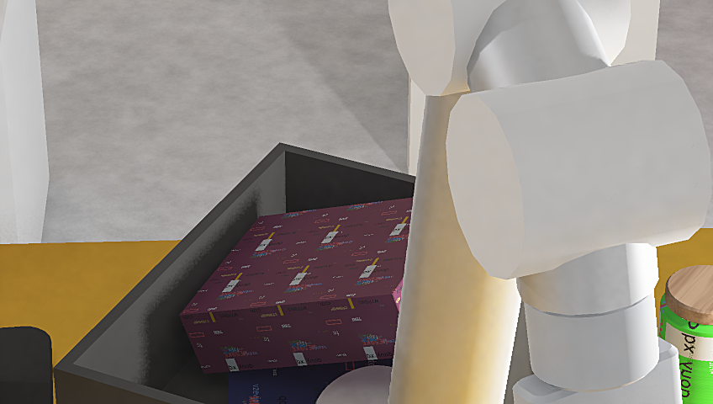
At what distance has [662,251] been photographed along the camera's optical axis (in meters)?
2.175

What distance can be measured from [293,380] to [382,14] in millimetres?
2386

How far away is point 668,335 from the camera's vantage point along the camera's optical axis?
6.314 ft

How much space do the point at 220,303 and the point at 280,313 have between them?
66 millimetres

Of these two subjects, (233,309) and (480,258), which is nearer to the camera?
(480,258)

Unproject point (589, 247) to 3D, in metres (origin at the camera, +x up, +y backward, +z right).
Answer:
(-0.024, -1.188, 0.124)

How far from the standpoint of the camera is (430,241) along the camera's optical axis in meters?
1.405

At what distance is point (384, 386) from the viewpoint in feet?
6.017

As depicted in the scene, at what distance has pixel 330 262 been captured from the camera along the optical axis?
1.935 m

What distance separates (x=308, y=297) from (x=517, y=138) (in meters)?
0.747

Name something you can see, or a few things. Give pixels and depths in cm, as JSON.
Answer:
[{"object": "box", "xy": [305, 290], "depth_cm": 190.1}]

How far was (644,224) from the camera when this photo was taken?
3.910 feet

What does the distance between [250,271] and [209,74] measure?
6.994ft

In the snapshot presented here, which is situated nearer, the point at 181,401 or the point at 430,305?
the point at 430,305

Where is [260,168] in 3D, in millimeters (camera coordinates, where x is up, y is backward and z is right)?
(31, -2071, -89)

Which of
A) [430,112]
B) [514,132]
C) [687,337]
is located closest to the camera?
[514,132]

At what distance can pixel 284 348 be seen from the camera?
191.7 centimetres

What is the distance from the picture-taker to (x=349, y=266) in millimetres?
1914
